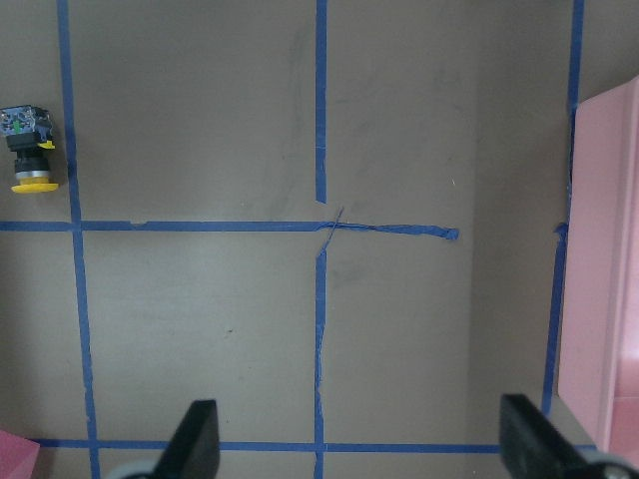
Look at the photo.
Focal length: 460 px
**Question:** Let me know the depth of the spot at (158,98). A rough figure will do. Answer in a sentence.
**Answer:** The depth of the spot at (158,98) is 440mm.

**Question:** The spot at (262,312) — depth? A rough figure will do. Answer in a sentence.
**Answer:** From where the picture was taken, the spot at (262,312) is about 472mm away.

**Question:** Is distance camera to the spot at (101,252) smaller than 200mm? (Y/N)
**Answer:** N

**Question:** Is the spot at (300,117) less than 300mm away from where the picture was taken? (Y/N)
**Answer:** N

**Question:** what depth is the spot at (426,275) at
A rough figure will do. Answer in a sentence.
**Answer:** Along the camera's viewing axis, the spot at (426,275) is 463mm out.

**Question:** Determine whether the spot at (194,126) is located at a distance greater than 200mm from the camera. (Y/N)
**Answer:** Y

